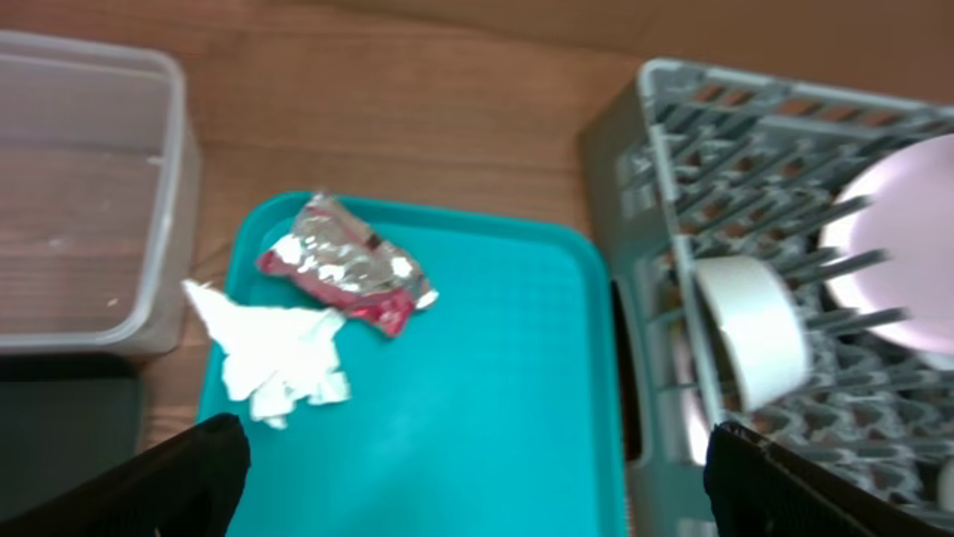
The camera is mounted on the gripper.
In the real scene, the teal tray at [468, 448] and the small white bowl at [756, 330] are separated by 21.4 cm, point to point.
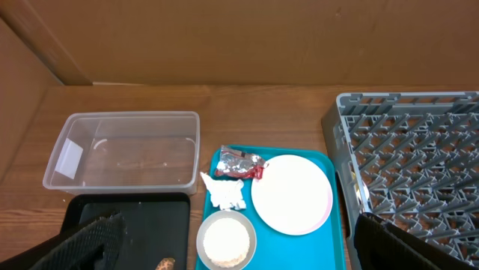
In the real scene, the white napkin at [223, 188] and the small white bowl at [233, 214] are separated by 6.3 cm, point to point.
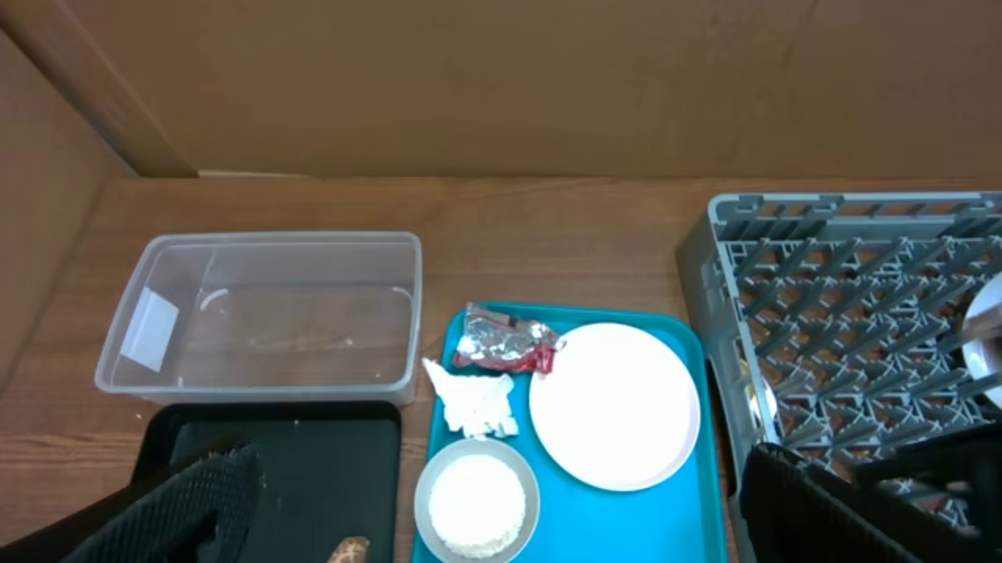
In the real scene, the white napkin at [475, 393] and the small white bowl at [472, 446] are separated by 5.7 cm, point to point.
